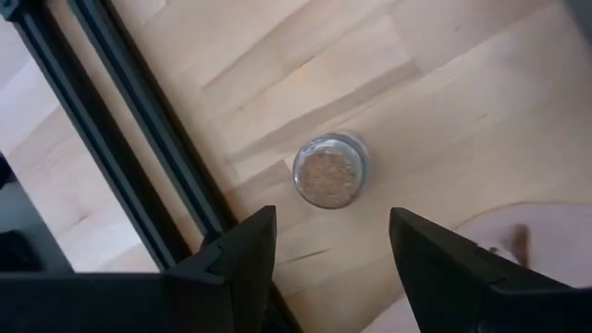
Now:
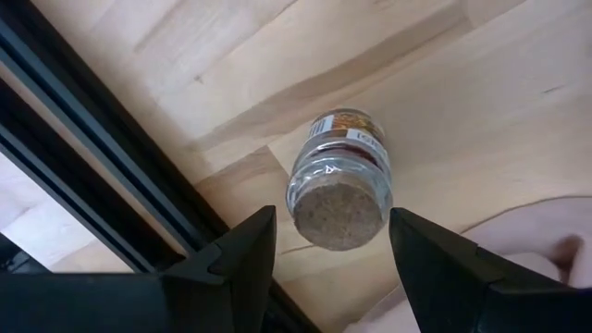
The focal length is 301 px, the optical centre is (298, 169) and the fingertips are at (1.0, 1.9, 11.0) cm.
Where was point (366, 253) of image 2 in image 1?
[361, 262]
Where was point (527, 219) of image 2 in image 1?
[494, 222]
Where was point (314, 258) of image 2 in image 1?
[314, 268]
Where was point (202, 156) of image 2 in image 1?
[235, 168]
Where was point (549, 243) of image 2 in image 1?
[512, 244]
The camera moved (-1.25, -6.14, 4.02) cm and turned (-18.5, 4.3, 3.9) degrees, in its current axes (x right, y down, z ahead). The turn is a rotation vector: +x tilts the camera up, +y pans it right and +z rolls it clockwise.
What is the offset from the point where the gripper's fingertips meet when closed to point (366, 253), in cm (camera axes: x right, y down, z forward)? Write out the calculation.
Match in image 1: (361, 262)
Lens distortion: small
Corrected for the turn = (361, 262) rotated by (18.5, -4.3, -3.9) degrees = (338, 158)
Parallax in y = 158 - 253 = -95 px
Pixels from centre = 158 - 169 = -11 px
Depth = (focal length * move down - pixels from centre * move ahead) / parallax = (301 * (-6.14) - (-11) * 4.02) / (-95) = (-1848.14 - (-44.22)) / (-95) = -1803.92 / (-95) = 19.0 cm
Right of the camera = (x - centre x) * depth / focal length = (366 - 298) * 19.0 / 301 = 4.3 cm
Down from the camera = (y - centre y) * depth / focal length = (253 - 169) * 19.0 / 301 = 5.3 cm
From the fingertips = (right, down, depth) - fingertips = (4.3, 5.3, 19.0) - (1.0, 1.9, 11.0) = (3.3, 3.4, 8.0) cm
If I closed now, would that point be between the fingertips? no
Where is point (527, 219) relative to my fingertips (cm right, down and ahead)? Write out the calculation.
Match in image 1: (494, 222)
Lens distortion: small
Corrected for the turn = (494, 222) rotated by (18.5, -4.3, -3.9) degrees = (463, 112)
Parallax in y = 112 - 219 = -107 px
Pixels from centre = 112 - 169 = -57 px
Depth = (focal length * move down - pixels from centre * move ahead) / parallax = (301 * (-6.14) - (-57) * 4.02) / (-107) = (-1848.14 - (-229.14)) / (-107) = -1619 / (-107) = 15.1 cm
Right of the camera ~ 11.7 cm
Down from the camera ~ 2.6 cm
From the fingertips = (right, down, depth) - fingertips = (11.7, 2.6, 15.1) - (1.0, 1.9, 11.0) = (10.7, 0.7, 4.1) cm
If I closed now, would that point be between the fingertips? no
